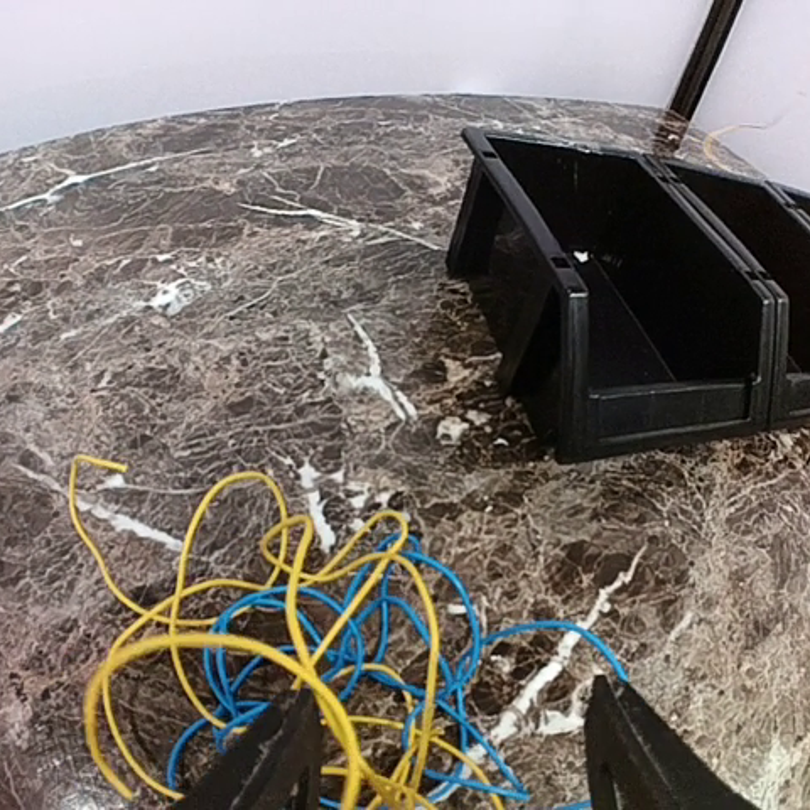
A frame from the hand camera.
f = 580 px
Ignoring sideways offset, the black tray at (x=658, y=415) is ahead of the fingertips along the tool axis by 14.8 cm.
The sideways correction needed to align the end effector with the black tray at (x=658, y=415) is 8.8 cm to the right.
